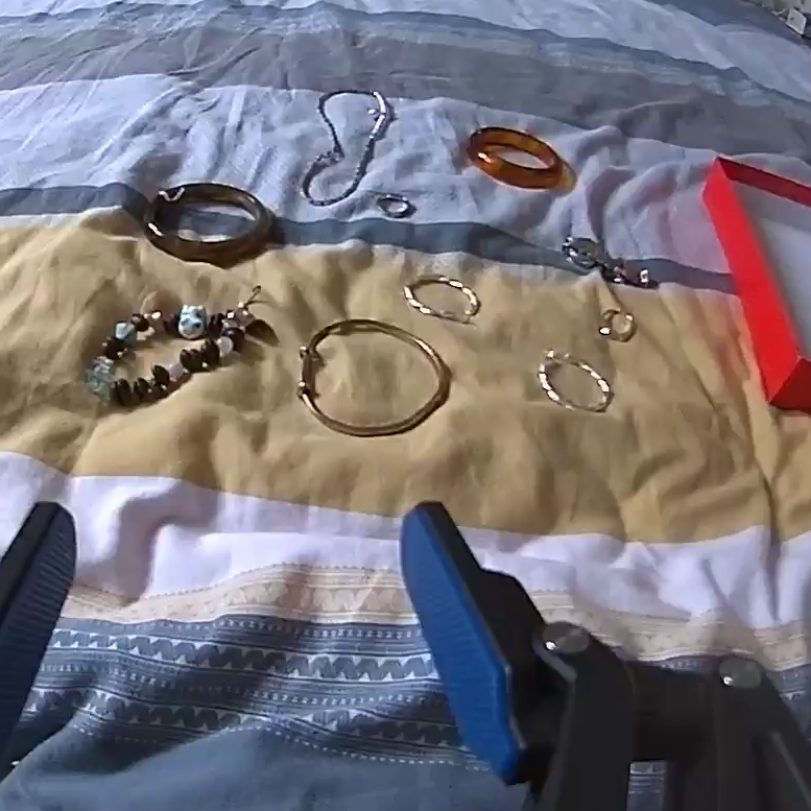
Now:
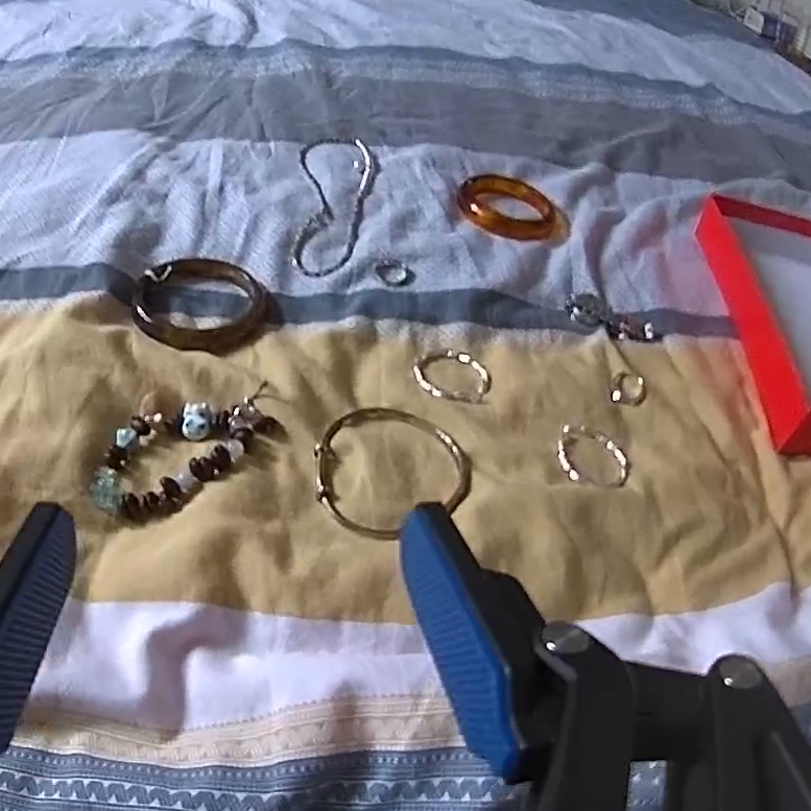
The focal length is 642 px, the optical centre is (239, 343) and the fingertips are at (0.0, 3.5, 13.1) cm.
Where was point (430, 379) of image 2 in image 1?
[420, 298]
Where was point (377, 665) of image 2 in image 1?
[335, 542]
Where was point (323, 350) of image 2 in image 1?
[319, 267]
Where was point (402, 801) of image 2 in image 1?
[343, 680]
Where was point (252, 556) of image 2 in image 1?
[228, 437]
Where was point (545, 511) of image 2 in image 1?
[520, 424]
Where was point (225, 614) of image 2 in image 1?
[199, 492]
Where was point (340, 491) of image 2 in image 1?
[320, 389]
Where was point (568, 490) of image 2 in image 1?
[545, 407]
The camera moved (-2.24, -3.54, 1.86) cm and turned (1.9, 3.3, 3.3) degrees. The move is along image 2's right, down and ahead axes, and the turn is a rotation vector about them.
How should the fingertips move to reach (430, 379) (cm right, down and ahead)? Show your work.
Same point in image 1: (420, 298)
Lens distortion: small
Without the rotation = (420, 298) rotated by (-1.9, -3.3, -3.3) degrees = (378, 311)
Disparity in y = 311 - 379 = -68 px
Pixels from centre = 311 - 343 = -32 px
Depth = (focal length × move down - pixels from centre × move ahead) / disparity = (642 × (-3.54) - (-32) × 1.86) / (-68) = (-2272.68 - (-59.52)) / (-68) = -2213.16 / (-68) = 32.5 cm
Right of the camera ≈ 10.0 cm
Down from the camera ≈ 1.9 cm
Offset = (right, down, depth) - fingertips = (10.0, 1.9, 32.5) - (0.0, 3.5, 13.1) = (10.0, -1.6, 19.4) cm
Between the fingers? no
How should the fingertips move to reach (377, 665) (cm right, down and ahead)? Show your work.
Same point in image 1: (335, 542)
Lens distortion: too large to triangulate
Depth ≈ 19.8 cm
Right of the camera ≈ 4.8 cm
Down from the camera ≈ 11.1 cm
Offset = (right, down, depth) - fingertips = (4.8, 11.1, 19.8) - (0.0, 3.5, 13.1) = (4.8, 7.6, 6.7) cm
Between the fingers? no
